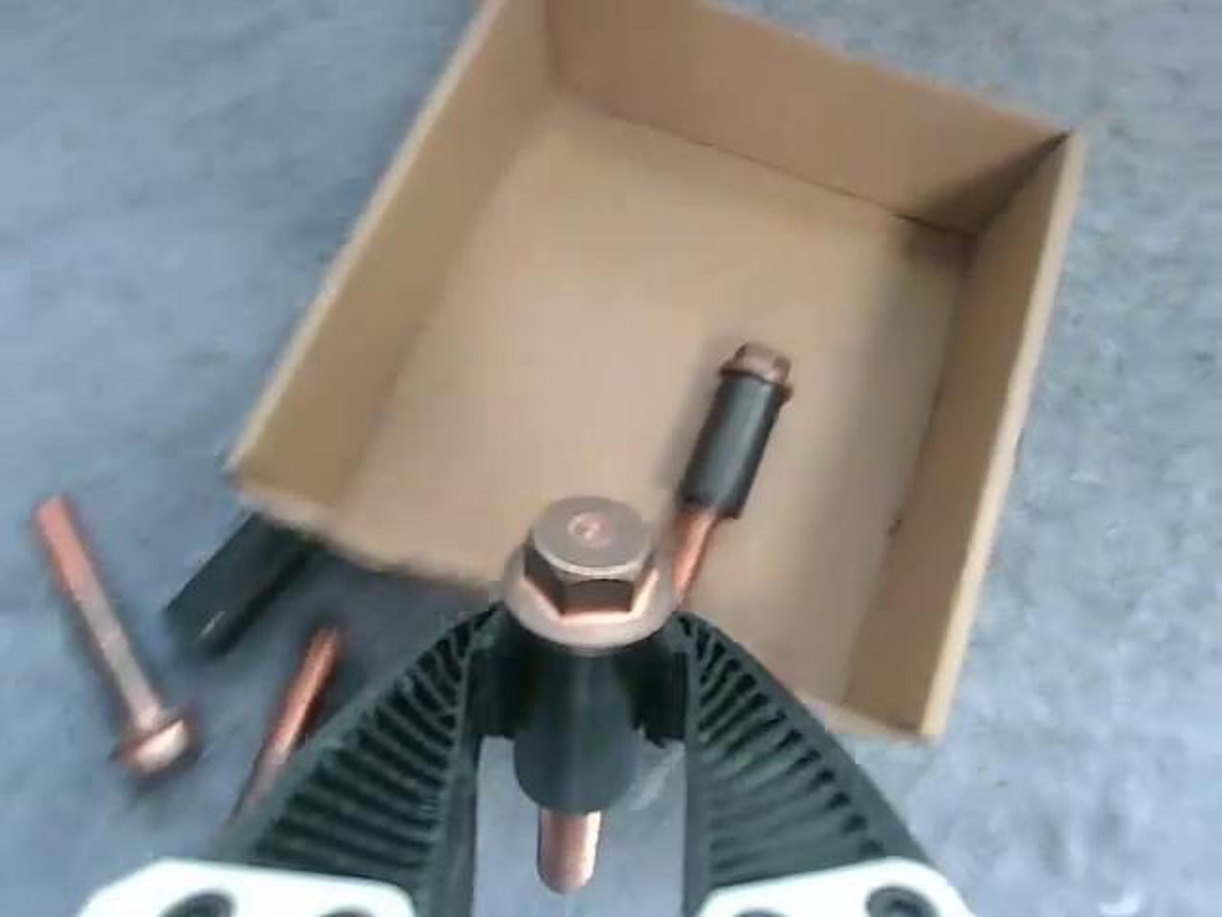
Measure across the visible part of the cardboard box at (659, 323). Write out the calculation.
Real span ≈ 15.2 cm
Edges: (358, 226), (1016, 438)
Span in the image = √((1016 - 358)² + (438 - 226)²) = 691 px
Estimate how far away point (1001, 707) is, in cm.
22.0
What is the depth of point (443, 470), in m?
0.227
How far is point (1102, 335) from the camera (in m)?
0.254
